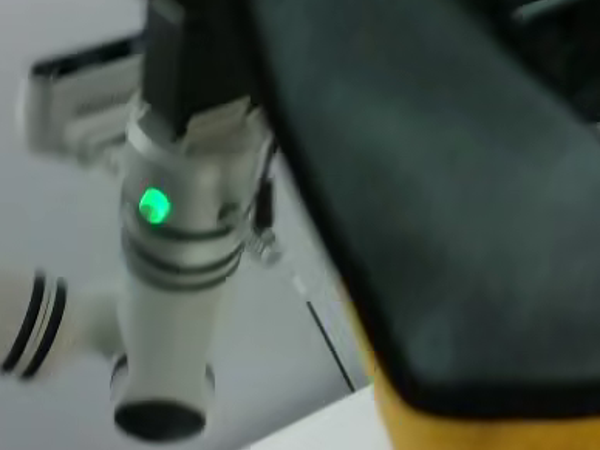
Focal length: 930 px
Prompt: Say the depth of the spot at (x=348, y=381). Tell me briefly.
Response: I'd say 81.2 centimetres.

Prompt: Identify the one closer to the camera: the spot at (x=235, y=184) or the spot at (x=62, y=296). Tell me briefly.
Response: It's the spot at (x=235, y=184).

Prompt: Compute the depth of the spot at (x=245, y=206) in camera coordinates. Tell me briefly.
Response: It's roughly 42.0 centimetres from the lens.

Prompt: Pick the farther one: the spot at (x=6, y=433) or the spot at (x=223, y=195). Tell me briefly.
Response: The spot at (x=6, y=433).

